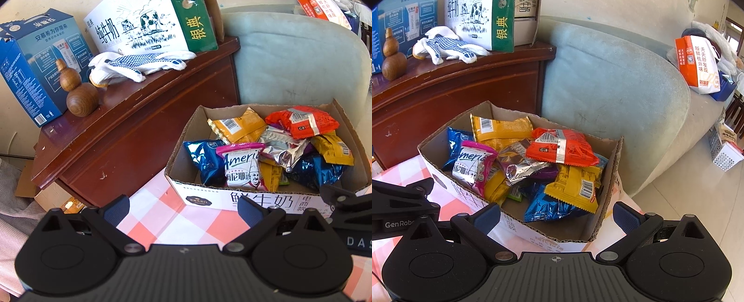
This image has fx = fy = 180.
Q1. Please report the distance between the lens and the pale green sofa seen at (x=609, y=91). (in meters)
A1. 0.272

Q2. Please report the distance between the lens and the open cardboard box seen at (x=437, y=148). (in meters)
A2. 0.255

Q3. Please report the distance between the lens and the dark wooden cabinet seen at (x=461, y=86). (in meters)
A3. 0.293

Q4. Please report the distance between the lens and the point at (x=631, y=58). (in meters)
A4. 0.219

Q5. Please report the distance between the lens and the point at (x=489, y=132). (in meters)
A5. 0.259

